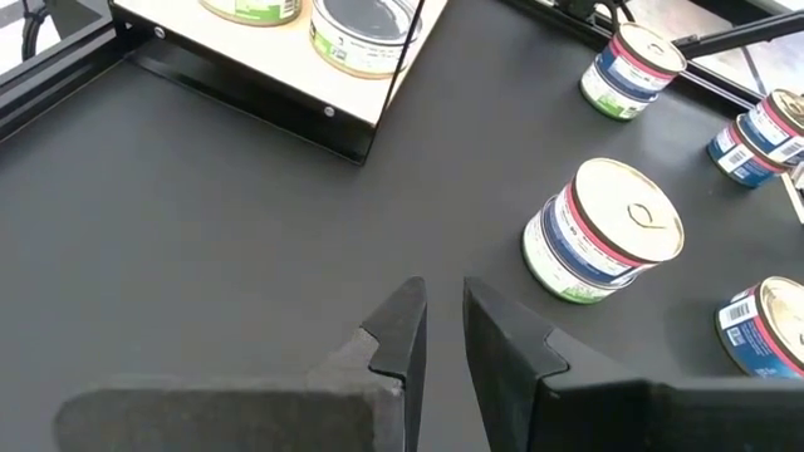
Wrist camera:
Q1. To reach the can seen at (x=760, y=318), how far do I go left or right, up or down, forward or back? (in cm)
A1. Move 26.4cm to the right, 11.5cm down and 17.4cm forward.

